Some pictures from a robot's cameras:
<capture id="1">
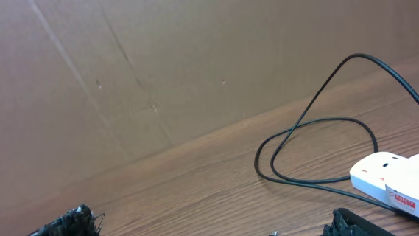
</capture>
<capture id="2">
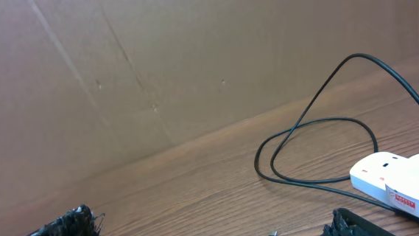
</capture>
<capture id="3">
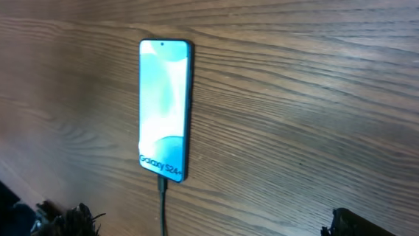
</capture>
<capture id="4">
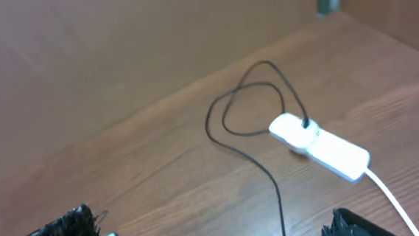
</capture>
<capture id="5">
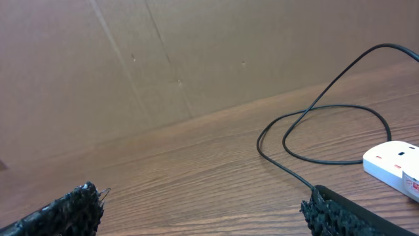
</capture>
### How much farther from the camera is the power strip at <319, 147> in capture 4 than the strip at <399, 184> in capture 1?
246 mm

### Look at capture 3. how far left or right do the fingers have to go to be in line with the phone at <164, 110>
60 mm to the left

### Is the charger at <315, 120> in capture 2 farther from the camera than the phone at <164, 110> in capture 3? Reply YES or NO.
YES

